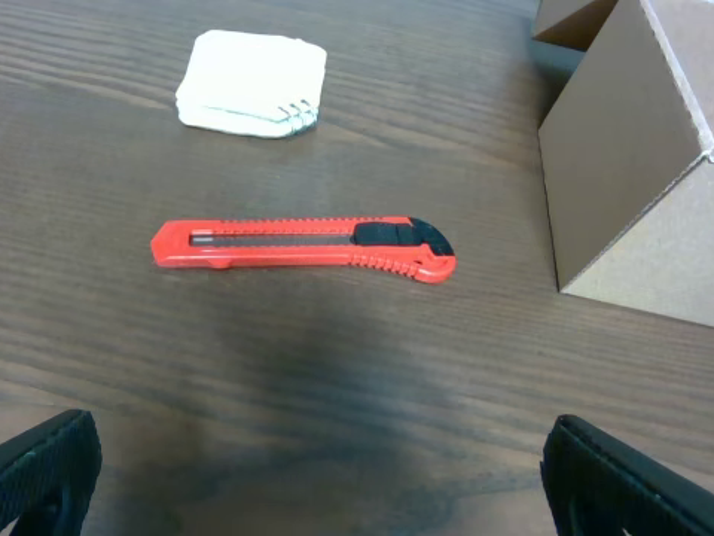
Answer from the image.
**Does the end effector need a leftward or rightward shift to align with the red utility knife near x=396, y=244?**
right

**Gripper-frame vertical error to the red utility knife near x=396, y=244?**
down: 23 millimeters

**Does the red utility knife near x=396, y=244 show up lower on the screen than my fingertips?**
no

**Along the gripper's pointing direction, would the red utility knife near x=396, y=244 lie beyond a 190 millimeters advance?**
no

